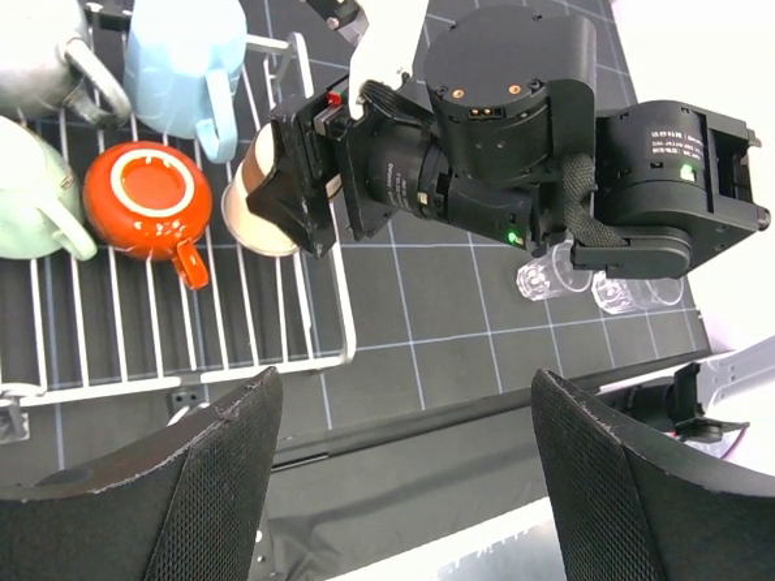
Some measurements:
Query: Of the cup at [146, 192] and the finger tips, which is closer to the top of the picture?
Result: The cup at [146, 192].
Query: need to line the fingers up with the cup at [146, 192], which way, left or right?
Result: Left.
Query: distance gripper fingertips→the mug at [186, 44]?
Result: Approximately 311 millimeters.
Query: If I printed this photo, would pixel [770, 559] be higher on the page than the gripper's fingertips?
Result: No.
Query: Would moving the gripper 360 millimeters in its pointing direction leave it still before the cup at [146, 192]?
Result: No.
